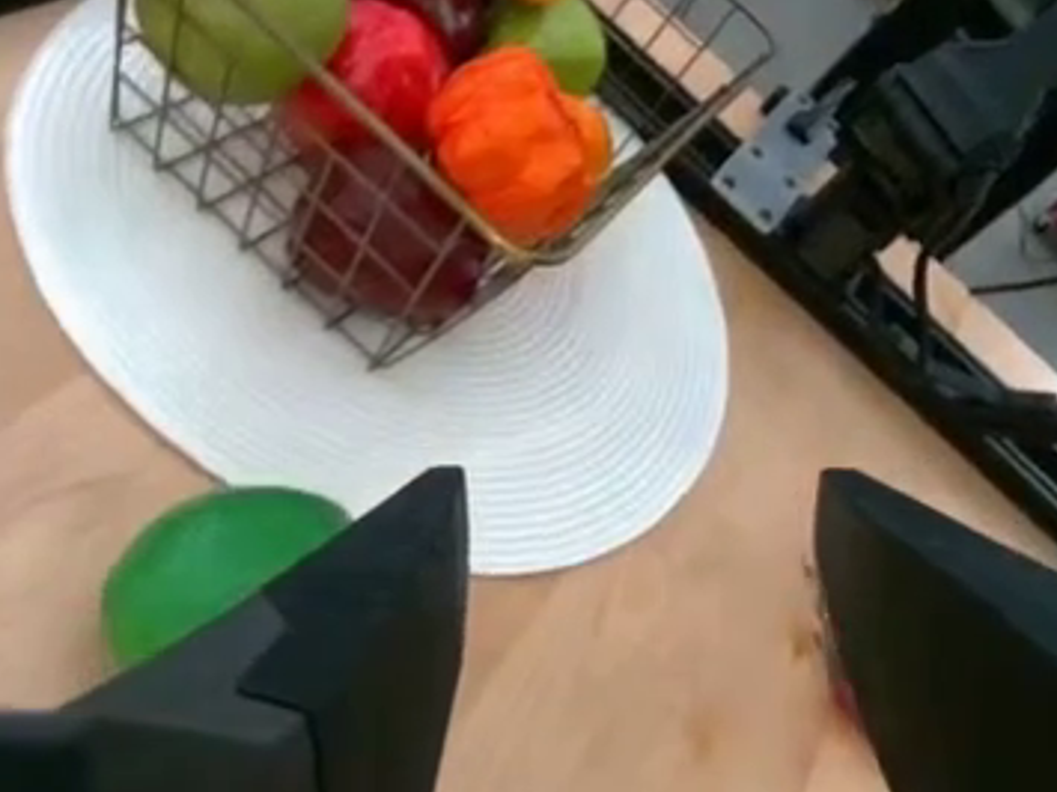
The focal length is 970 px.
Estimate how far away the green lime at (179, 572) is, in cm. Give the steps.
Actual size ≈ 6.6 cm
Edges: (105, 622), (301, 492)
Size in pixels = √((301 - 105)² + (622 - 492)²) = 235 px
Distance from the camera = focal length · actual size / size in pixels = 970 · 6.6 / 235 = 27.2 cm
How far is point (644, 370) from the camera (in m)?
0.50
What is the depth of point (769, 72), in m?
2.69
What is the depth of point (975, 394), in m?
0.60
